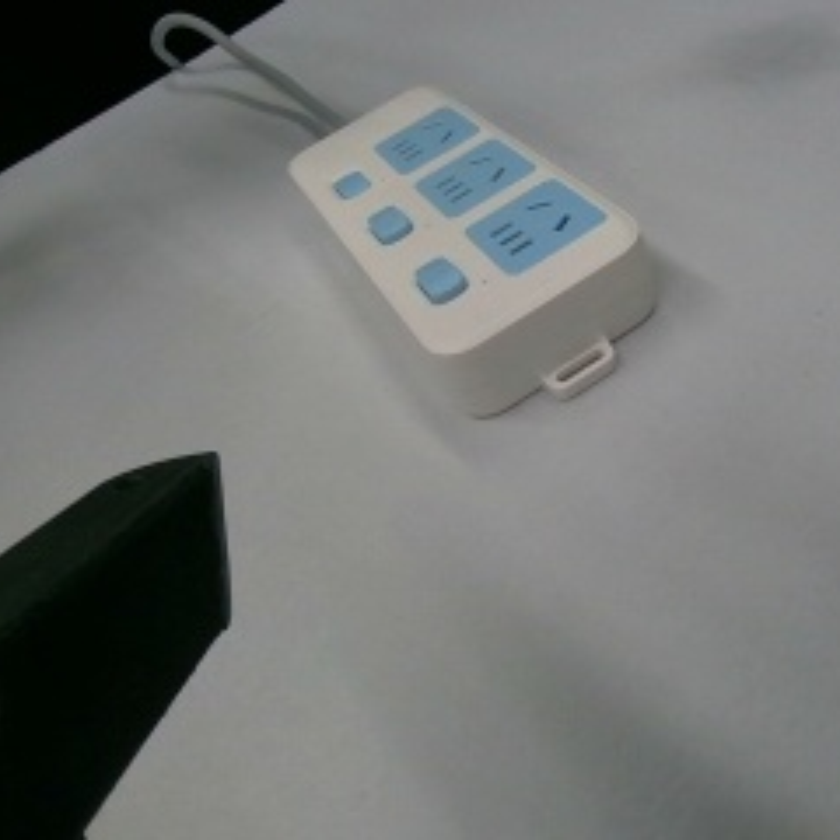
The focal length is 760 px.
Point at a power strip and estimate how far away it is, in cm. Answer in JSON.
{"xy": [502, 257], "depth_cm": 22.1}
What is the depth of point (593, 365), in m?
0.220
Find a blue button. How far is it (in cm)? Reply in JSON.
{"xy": [439, 278], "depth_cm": 22.2}
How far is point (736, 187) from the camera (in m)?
0.257
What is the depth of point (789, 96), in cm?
28.0
